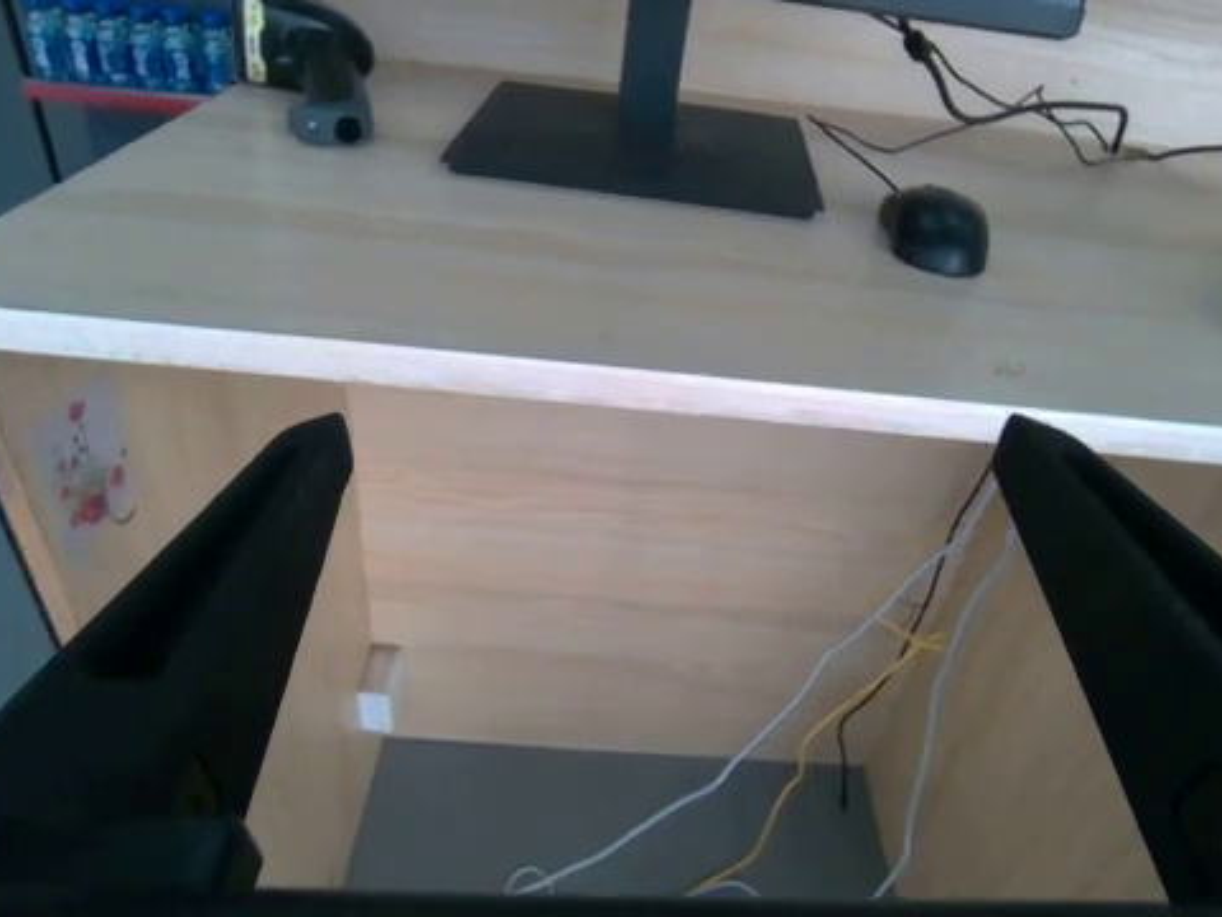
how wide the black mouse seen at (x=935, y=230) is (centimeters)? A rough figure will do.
About 5cm.
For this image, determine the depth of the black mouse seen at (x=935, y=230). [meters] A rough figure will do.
I'd estimate 0.42m.
